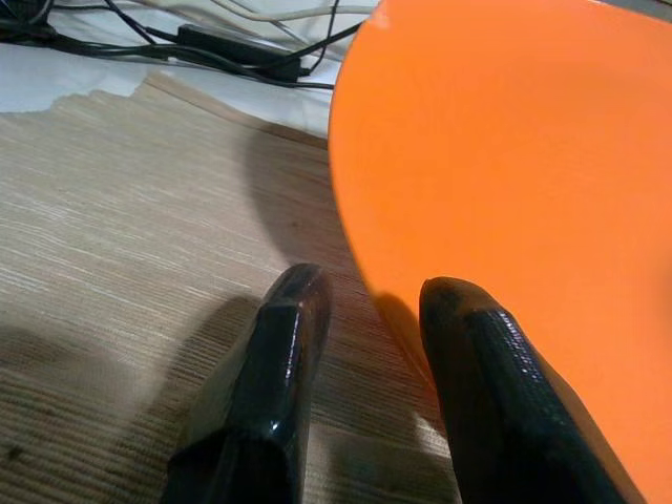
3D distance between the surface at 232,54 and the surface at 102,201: 37.9 centimetres
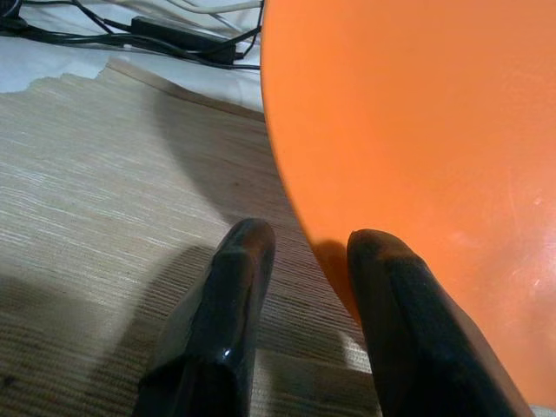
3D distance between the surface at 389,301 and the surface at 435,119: 8.4 centimetres
